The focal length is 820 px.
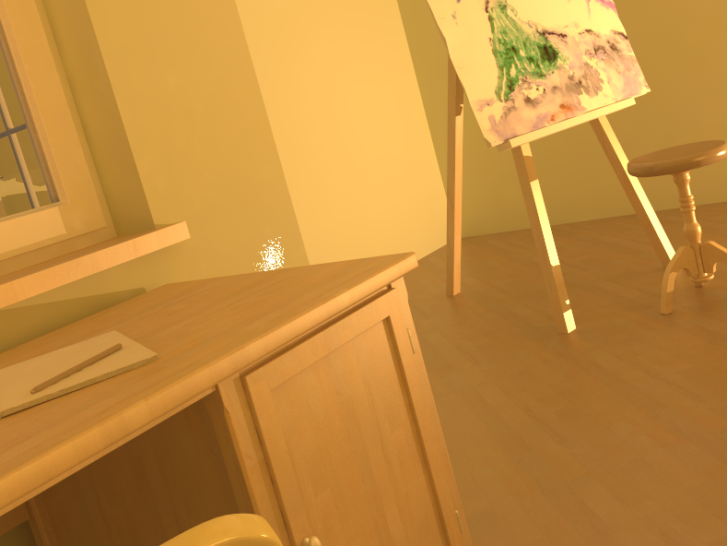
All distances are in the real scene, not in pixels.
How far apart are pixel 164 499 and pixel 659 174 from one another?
2.13 m

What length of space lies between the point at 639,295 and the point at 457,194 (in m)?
0.97

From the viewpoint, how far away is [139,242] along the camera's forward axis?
175cm

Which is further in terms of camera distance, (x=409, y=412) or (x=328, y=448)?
(x=409, y=412)

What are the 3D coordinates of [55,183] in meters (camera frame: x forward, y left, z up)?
(1.81, 0.69, 0.20)

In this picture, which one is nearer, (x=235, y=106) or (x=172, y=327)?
(x=172, y=327)

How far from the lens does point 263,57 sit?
420 cm

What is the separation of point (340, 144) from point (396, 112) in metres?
0.64

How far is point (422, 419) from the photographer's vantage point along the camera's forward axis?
4.57 ft

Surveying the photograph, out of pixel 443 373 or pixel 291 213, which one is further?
pixel 443 373

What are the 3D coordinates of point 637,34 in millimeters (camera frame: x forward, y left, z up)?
(4431, -1497, 1303)

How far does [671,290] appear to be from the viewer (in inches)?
115

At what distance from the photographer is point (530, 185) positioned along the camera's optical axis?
10.0 feet

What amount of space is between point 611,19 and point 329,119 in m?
1.68

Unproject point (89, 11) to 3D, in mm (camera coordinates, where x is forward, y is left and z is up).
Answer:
(1754, 594, 567)

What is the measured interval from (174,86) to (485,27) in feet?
4.92

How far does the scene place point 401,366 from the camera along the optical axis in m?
1.36

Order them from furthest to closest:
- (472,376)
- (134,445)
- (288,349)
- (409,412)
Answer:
(472,376), (409,412), (134,445), (288,349)

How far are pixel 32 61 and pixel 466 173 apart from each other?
12.5ft

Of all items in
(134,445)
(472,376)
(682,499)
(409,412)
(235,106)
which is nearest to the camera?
(134,445)

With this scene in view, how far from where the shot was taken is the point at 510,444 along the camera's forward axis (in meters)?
2.26

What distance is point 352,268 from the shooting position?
1391 millimetres

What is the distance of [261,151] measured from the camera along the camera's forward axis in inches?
83.8
